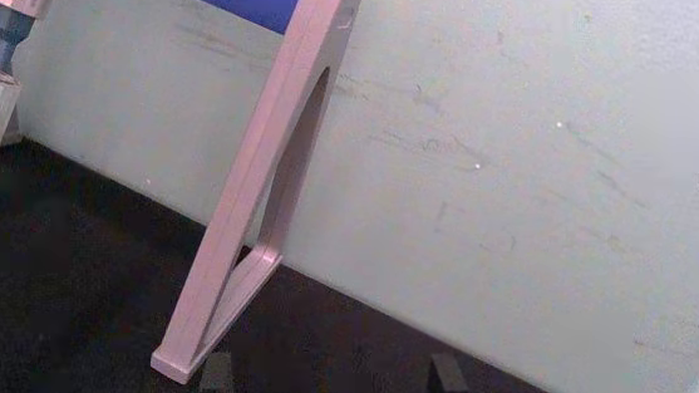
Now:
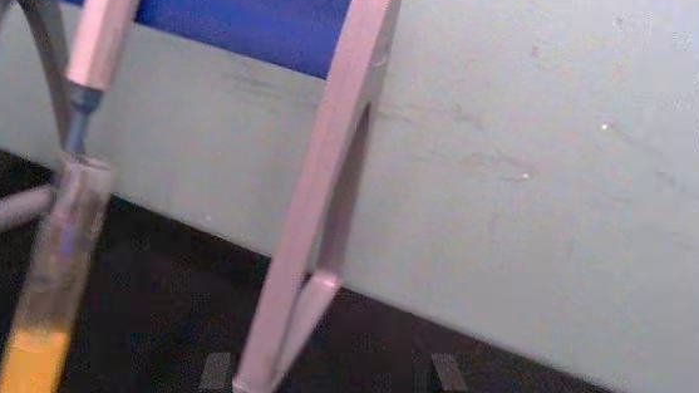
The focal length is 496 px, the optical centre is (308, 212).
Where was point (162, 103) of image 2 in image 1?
[104, 50]
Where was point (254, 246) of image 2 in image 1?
[190, 213]
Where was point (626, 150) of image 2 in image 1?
[578, 150]
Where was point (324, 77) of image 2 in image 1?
[282, 32]
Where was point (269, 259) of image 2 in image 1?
[205, 227]
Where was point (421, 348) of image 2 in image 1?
[356, 333]
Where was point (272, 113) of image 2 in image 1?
[224, 74]
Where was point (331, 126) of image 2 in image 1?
[285, 87]
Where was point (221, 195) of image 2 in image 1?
[161, 157]
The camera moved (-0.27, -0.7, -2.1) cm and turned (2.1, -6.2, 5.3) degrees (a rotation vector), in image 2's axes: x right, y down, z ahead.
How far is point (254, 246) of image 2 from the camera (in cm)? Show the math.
In image 1: (190, 213)
Lens distortion: small
With the camera's turn undone = (190, 213) rotated by (-2.1, 6.2, -5.3) degrees = (247, 239)
Disparity in x = 247 - 254 = -7 px, too small to triangulate
Depth ≈ 49.9 cm
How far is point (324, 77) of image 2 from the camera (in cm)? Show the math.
In image 1: (282, 32)
Lens distortion: small
With the camera's turn undone = (282, 32) rotated by (-2.1, 6.2, -5.3) degrees = (320, 53)
Disparity in y = 53 - 77 = -24 px
Pixels from centre = 53 - 212 = -159 px
Depth = (focal length * move down - pixels from centre * move ahead) / disparity = (496 * (-0.7) - (-159) * (-2.1)) / (-24) = (-347.2 - 333.9) / (-24) = -681.1 / (-24) = 28.4 cm
